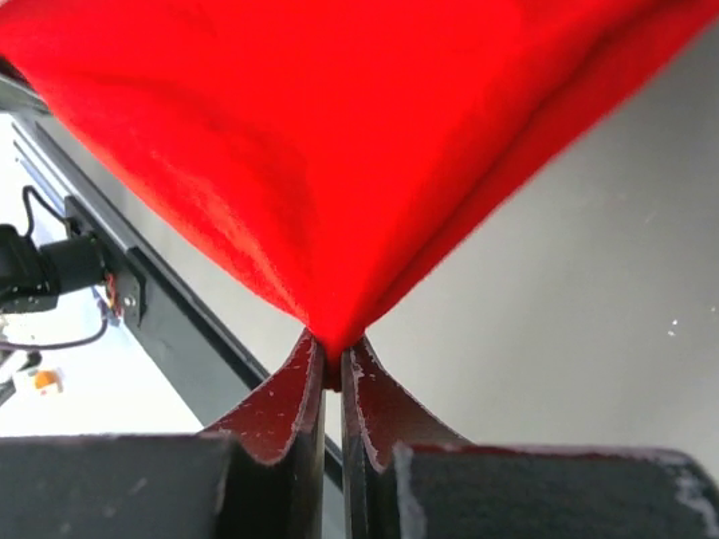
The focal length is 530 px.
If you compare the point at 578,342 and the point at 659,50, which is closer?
the point at 659,50

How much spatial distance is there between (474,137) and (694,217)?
0.310 ft

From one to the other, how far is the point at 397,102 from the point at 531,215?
97 mm

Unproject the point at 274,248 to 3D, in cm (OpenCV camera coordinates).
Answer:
(-2.6, -0.6, 15.7)

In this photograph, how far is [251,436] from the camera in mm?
75

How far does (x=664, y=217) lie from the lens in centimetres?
20.6

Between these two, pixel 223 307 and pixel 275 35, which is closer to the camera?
pixel 275 35

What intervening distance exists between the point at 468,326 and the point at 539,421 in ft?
0.199

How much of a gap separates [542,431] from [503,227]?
11.0 cm

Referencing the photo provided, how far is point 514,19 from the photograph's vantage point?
7.19 inches

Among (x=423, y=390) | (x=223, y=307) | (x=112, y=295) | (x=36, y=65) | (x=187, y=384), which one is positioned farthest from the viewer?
(x=112, y=295)

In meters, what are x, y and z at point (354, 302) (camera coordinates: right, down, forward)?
(-0.001, 0.009, 0.139)

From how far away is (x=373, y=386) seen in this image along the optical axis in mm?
99

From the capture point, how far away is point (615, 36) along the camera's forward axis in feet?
0.617

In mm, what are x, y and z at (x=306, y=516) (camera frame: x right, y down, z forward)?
(-5, 25, 52)

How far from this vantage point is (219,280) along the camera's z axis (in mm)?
468

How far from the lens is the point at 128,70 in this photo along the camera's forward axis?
194mm

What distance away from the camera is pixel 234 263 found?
170mm

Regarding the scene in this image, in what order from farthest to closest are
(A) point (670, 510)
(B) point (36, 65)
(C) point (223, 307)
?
(C) point (223, 307)
(B) point (36, 65)
(A) point (670, 510)

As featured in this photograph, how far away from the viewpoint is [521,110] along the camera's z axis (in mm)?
185

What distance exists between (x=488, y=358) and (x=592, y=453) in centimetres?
26.0

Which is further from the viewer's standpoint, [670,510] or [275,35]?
[275,35]

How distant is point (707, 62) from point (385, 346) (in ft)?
0.738
